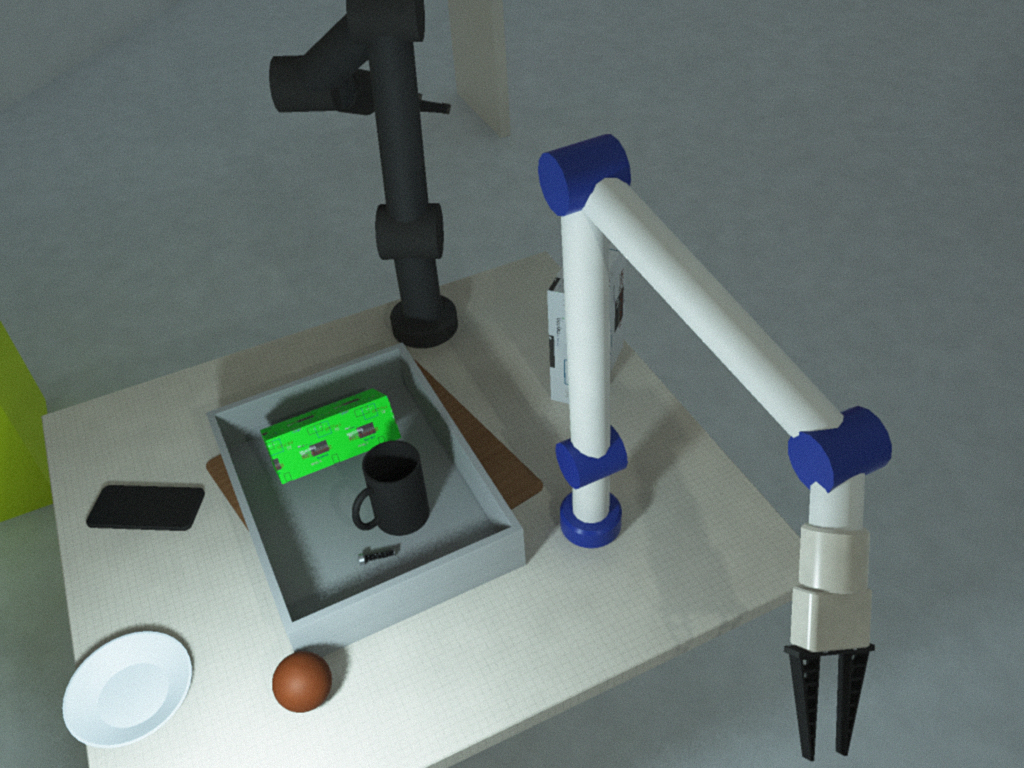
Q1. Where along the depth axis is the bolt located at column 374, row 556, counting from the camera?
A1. Estimated at 3.9ft.

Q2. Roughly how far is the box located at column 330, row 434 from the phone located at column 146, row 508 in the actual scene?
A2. approx 0.9ft

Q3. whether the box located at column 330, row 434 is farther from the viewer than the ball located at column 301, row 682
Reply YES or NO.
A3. YES

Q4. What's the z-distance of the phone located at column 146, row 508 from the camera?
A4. The depth is 4.2ft.

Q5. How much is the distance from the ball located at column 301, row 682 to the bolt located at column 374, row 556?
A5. Roughly 0.7ft in a straight line.

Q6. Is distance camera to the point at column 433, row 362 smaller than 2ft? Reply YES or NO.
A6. NO

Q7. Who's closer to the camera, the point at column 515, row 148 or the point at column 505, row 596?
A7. The point at column 505, row 596 is the nearer one.

